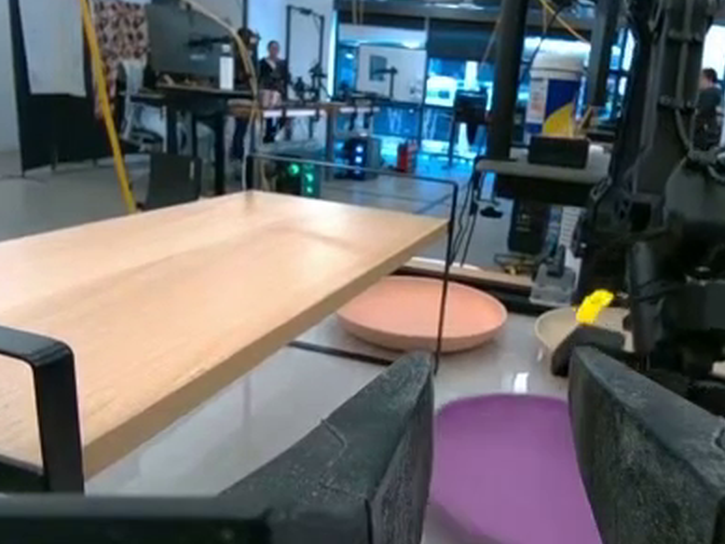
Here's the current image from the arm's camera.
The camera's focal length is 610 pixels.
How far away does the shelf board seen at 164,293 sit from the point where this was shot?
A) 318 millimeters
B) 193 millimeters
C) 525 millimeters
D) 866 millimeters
A

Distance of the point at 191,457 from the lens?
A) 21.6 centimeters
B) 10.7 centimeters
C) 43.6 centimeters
C

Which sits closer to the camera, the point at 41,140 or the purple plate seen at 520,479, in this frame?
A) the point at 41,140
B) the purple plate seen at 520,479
B

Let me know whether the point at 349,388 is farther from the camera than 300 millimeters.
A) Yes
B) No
A

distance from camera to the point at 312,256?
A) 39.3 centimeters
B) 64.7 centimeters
A

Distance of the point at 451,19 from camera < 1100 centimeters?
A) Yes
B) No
A

